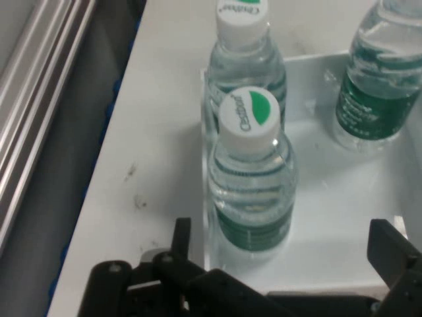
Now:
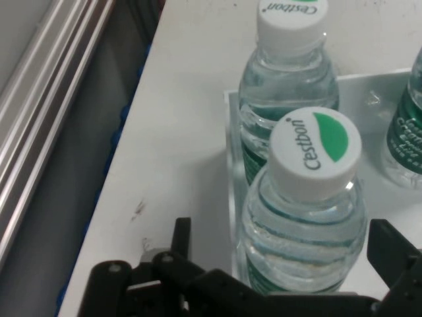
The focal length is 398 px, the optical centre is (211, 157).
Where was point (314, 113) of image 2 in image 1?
[249, 91]
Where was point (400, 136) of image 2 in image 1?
[343, 107]
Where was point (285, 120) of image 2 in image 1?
[230, 96]
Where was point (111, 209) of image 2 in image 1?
[107, 171]
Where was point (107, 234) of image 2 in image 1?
[104, 193]
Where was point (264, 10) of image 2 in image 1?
[220, 10]
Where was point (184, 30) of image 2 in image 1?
[168, 12]
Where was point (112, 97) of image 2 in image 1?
[104, 72]
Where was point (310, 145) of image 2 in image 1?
[245, 114]
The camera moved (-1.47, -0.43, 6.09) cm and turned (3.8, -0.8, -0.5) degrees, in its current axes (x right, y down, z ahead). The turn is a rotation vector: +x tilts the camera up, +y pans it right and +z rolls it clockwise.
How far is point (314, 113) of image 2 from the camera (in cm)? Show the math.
Match in image 1: (249, 91)
Lens distortion: small
Without the rotation = (249, 91) rotated by (-3.8, 0.8, 0.5) degrees = (255, 118)
Shift in x = 255 − 314 = -59 px
Pixels from centre = 255 − 211 = 44 px
Depth = (focal length × move right − pixels from centre × move ahead) ÷ shift = (398 × (-1.47) − 44 × 6.09) ÷ (-59) = (-585.06 − 267.96) ÷ (-59) = -853.02 ÷ (-59) = 14.5 cm
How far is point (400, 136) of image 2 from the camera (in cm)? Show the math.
Match in image 1: (343, 107)
Lens distortion: small
Without the rotation = (343, 107) rotated by (-3.8, 0.8, 0.5) degrees = (349, 135)
Shift in x = 349 − 400 = -51 px
Pixels from centre = 349 − 211 = 138 px
Depth = (focal length × move right − pixels from centre × move ahead) ÷ shift = (398 × (-1.47) − 138 × 6.09) ÷ (-51) = (-585.06 − 840.42) ÷ (-51) = -1425.48 ÷ (-51) = 28.0 cm
